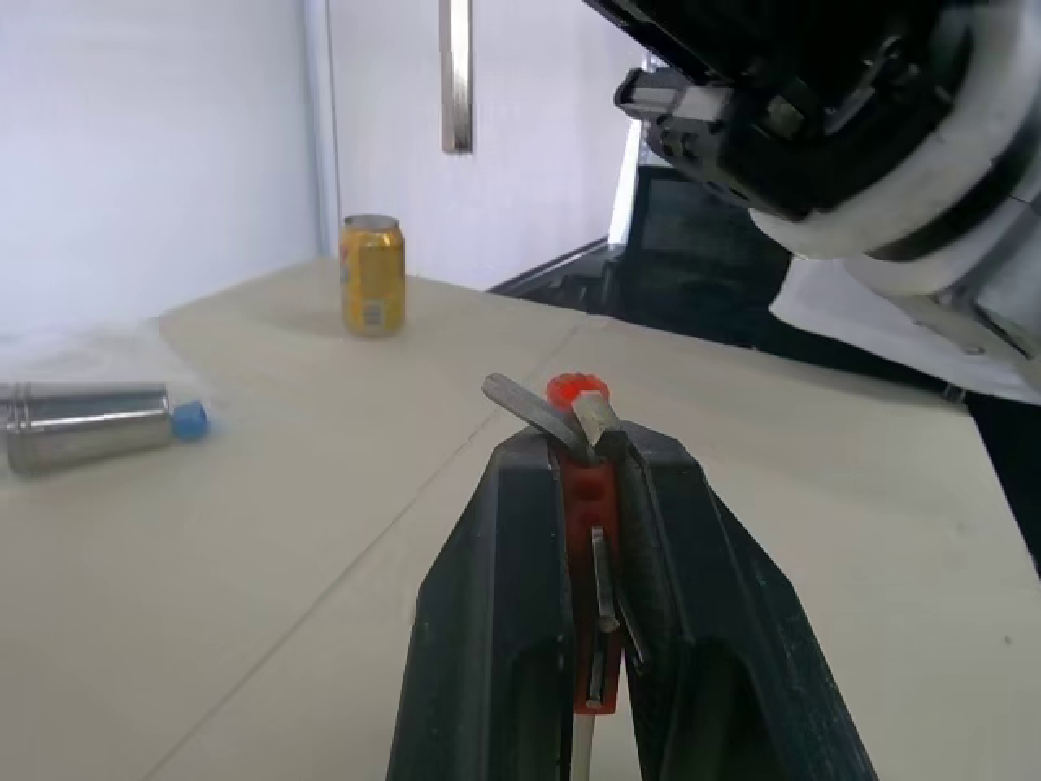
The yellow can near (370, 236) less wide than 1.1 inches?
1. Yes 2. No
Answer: 2.
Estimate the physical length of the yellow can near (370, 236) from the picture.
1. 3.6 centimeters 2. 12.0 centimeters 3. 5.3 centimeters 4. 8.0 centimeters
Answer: 2.
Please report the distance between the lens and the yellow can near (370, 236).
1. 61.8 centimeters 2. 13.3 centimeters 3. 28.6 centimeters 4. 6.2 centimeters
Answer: 1.
